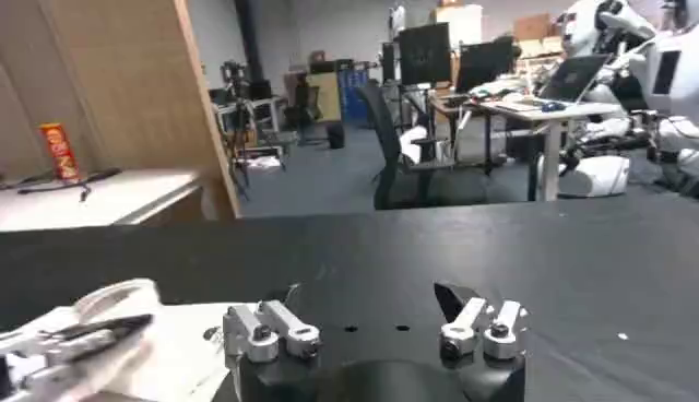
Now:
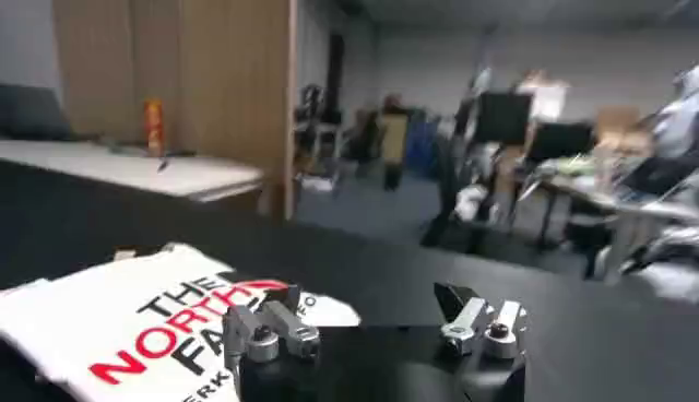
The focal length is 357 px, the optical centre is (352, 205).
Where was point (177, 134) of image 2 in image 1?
[92, 155]
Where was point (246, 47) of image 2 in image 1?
[137, 41]
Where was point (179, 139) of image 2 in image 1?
[96, 159]
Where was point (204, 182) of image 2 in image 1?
[138, 199]
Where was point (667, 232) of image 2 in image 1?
[590, 128]
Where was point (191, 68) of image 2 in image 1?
[83, 77]
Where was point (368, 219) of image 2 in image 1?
[322, 184]
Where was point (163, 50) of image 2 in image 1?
[42, 64]
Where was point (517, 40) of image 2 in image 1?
out of view
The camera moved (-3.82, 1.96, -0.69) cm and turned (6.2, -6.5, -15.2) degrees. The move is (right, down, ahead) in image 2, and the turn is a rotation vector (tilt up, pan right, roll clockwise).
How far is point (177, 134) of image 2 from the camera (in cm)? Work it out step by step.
Match in image 1: (92, 155)
Lens distortion: small
Corrected for the turn = (92, 155) rotated by (-6.2, 6.5, 15.2) degrees = (168, 140)
Disparity in x = 168 - 177 = -9 px, too small to triangulate
Depth by eye ≈ 173.0 cm
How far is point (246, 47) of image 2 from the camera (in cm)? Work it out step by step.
Match in image 1: (137, 41)
Lens distortion: small
Corrected for the turn = (137, 41) rotated by (-6.2, 6.5, 15.2) degrees = (237, 52)
Disparity in x = 237 - 246 = -9 px, too small to triangulate
Depth by eye ≈ 153.8 cm
